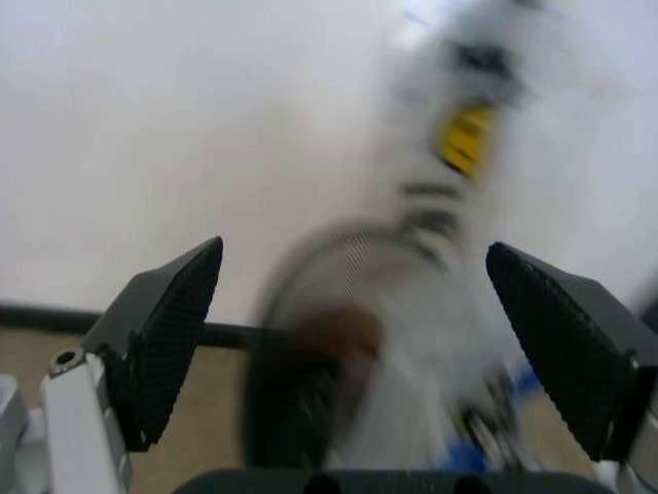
Operator: What is the depth value of the point at 425,204?
Robot: ~52.2 cm
Operator: how far away is the point at 185,401 from the camera in this shot
Robot: ~59.7 cm
Operator: Could you estimate how far the point at 38,322 is from the camera?
Robot: ~60.3 cm
Operator: The point at 38,322 to the point at 219,304, how far?
Robot: ~32.5 cm
Operator: Please determine how far apart the point at 239,329 and the point at 220,342 are.
Robot: ~4.4 cm
Operator: Estimate, in the real 3D scene, the distance from the point at 185,401 to the point at 425,204.
Robot: ~48.4 cm
